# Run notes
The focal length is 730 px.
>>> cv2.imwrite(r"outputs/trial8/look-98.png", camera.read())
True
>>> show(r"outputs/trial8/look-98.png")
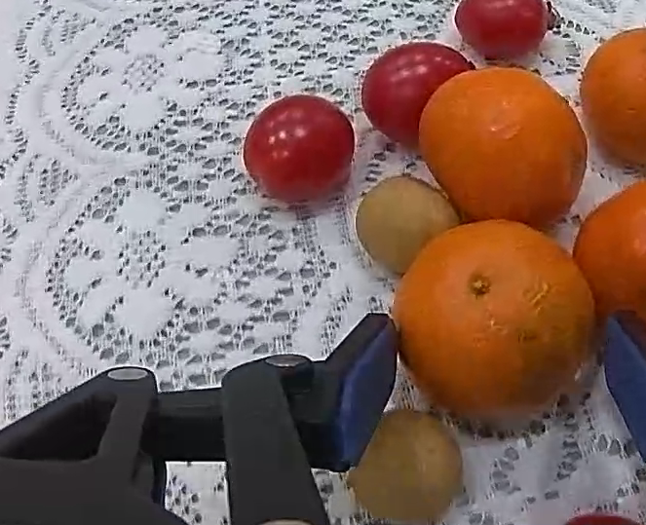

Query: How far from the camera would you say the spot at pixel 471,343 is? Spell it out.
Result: one hundred forty-two millimetres
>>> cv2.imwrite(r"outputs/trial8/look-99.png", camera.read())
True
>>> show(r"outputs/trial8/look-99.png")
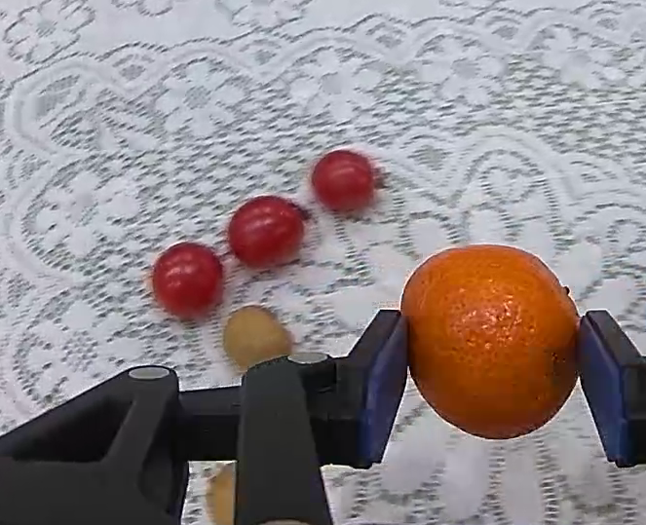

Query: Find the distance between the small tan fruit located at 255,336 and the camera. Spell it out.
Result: two hundred seventy-eight millimetres
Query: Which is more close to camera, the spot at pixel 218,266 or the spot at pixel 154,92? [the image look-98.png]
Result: the spot at pixel 218,266
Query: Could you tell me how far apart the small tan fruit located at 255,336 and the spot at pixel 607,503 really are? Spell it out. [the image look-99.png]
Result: one hundred forty-nine millimetres
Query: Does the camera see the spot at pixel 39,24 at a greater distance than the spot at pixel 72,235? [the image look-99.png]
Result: yes
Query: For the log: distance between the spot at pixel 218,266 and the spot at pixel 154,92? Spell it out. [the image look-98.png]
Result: seventy-three millimetres
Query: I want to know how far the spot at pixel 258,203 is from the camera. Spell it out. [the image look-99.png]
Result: three hundred twelve millimetres
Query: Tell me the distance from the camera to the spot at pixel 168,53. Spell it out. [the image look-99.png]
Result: four hundred seven millimetres
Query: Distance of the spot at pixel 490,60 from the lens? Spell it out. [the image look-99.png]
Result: four hundred eight millimetres
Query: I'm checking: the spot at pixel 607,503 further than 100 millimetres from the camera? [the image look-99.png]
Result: yes
